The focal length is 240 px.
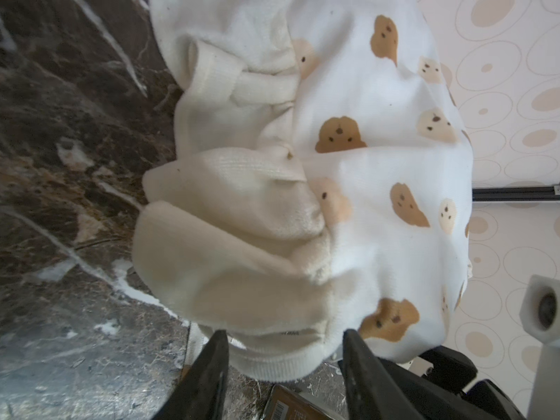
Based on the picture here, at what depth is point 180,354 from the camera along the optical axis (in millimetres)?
171

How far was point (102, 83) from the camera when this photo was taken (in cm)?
13.4

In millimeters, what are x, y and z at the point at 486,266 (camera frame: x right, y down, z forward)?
(626, 159, 699)

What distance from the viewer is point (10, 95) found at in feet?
0.355

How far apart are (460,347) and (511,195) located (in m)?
0.474

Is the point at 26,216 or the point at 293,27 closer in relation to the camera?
the point at 26,216

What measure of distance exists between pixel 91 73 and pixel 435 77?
0.940ft

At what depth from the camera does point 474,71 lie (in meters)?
0.496

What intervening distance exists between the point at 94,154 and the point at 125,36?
0.233 feet

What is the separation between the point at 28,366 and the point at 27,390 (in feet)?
0.035

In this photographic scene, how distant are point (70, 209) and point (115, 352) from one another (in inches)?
3.20

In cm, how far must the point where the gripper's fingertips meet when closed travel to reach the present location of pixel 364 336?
5.3

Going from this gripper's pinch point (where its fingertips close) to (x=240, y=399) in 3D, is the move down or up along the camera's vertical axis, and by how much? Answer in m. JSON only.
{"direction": "down", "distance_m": 0.111}

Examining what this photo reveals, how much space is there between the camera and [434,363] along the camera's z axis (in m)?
0.161

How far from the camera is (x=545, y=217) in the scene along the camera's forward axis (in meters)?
0.677

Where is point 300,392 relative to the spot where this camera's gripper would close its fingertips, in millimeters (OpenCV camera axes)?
(24, 161, 196)

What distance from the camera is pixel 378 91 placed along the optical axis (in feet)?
0.593

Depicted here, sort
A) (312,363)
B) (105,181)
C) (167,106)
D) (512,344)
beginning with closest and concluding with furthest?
1. (312,363)
2. (105,181)
3. (167,106)
4. (512,344)

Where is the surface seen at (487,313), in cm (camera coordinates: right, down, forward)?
(58.3, 27.3, 64.9)

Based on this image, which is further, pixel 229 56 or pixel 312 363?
pixel 229 56

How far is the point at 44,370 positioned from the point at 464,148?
302 mm

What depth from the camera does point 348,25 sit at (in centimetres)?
17.6

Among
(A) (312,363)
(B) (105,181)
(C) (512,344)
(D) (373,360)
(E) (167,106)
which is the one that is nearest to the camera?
(D) (373,360)

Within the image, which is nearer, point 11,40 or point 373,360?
point 373,360

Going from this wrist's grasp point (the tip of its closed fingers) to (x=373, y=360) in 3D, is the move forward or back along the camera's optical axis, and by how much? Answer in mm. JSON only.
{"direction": "back", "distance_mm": 20}

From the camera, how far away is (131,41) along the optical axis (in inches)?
5.73

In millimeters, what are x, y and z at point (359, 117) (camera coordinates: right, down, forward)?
(59, -65, 174)
